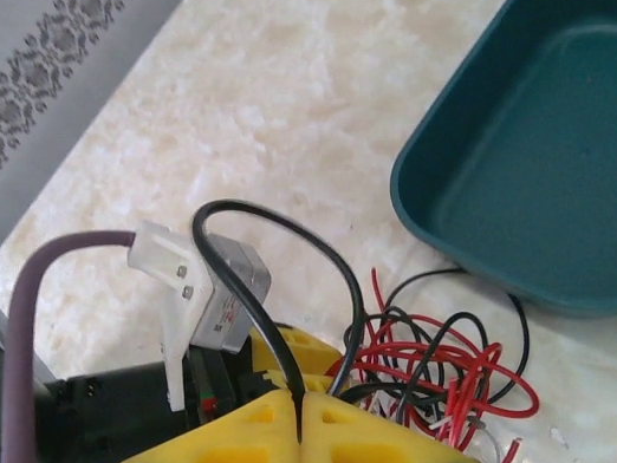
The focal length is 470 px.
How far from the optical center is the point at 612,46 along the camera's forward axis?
1.133 ft

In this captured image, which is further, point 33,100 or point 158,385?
point 33,100

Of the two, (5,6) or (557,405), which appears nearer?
(557,405)

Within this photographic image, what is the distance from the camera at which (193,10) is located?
628mm

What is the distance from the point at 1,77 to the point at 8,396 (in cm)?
57.1

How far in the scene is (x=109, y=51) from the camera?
65.2 centimetres

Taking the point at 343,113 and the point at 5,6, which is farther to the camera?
the point at 5,6

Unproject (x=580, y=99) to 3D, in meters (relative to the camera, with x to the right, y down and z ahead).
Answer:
(0.195, -0.094, 0.338)

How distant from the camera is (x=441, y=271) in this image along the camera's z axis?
1.075 ft

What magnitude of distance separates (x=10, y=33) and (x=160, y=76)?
18.3cm

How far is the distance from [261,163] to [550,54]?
255mm

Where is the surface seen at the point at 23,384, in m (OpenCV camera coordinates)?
(-0.088, 0.047, 0.139)

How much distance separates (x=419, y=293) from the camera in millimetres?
329

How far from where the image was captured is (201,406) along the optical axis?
0.656 ft

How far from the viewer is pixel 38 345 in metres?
0.471

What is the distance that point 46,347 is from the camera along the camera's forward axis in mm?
464

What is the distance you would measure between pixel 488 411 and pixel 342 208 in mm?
190

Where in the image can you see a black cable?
(223, 203)
